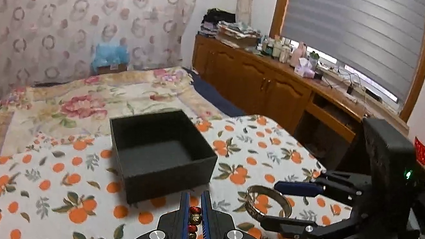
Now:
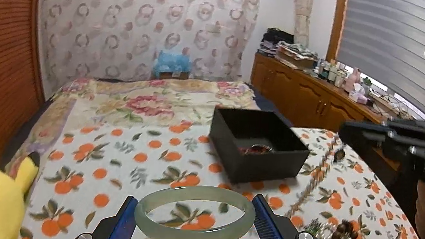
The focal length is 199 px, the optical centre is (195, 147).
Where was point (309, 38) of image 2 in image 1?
[252, 16]
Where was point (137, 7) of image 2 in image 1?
[72, 2]
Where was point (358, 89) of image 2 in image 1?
[304, 64]
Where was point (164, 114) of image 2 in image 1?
[97, 114]
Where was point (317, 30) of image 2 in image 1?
[260, 7]
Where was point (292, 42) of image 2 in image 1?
[233, 21]
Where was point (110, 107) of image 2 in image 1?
[46, 114]
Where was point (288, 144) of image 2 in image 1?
[198, 148]
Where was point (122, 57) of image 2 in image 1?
[60, 57]
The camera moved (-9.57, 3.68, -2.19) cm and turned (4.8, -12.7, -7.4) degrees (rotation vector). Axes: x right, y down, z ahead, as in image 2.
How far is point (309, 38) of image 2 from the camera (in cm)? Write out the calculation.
Match in image 1: (252, 16)
Lens distortion: too large to triangulate
Estimated depth ~ 171.4 cm
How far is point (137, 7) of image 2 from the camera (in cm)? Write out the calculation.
Match in image 1: (72, 2)
Lens distortion: too large to triangulate
Estimated depth ~ 153.1 cm
